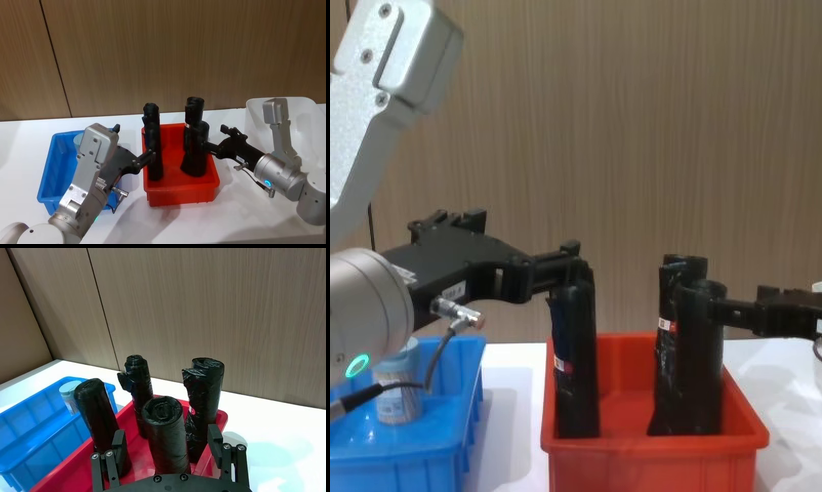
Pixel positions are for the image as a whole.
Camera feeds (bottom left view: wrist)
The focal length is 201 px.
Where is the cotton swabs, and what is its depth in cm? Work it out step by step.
Position in the image: (68, 395)
Edge pixels: (68, 409), (70, 381)
Span in the image = sqrt((70 - 68)**2 + (409 - 381)**2) = 28 px
Actual span ~ 6.4 cm
Depth = focal length * actual span / span in the image = 201 * 6.4 / 28 = 45.9 cm
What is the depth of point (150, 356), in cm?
57.9
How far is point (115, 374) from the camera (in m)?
0.671
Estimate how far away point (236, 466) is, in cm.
12.6
